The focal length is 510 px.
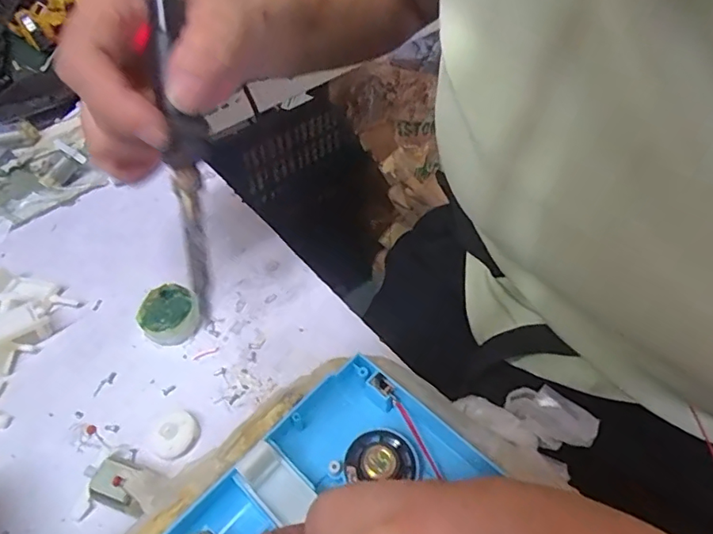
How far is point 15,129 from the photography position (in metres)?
0.387

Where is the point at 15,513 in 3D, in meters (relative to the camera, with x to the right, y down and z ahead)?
(-0.158, 0.113, 0.242)

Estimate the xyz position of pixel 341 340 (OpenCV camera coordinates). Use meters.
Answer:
(-0.009, 0.041, 0.293)

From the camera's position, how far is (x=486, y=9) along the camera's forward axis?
21.3 centimetres

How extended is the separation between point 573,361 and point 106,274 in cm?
29.3

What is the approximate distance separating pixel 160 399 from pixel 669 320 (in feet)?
0.792

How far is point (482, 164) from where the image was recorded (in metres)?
0.238

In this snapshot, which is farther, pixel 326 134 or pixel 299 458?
pixel 326 134

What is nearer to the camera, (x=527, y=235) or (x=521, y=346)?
(x=527, y=235)

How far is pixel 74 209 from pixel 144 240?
0.234 feet

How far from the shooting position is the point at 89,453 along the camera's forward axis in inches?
10.20

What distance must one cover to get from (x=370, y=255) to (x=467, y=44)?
907mm

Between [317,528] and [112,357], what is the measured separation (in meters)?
0.189

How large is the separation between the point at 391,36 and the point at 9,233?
0.319 meters

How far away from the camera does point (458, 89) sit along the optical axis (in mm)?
237

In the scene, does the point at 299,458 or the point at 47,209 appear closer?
the point at 299,458

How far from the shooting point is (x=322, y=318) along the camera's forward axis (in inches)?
11.85

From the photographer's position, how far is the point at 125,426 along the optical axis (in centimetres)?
26.6

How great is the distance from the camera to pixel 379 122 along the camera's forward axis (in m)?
0.753

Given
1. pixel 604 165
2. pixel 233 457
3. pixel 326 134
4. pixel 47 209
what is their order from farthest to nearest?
1. pixel 326 134
2. pixel 47 209
3. pixel 233 457
4. pixel 604 165

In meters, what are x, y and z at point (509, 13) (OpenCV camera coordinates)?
(0.062, -0.103, 0.203)

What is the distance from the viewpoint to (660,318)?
21.5 centimetres

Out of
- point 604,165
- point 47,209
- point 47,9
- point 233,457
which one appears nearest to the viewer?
point 604,165
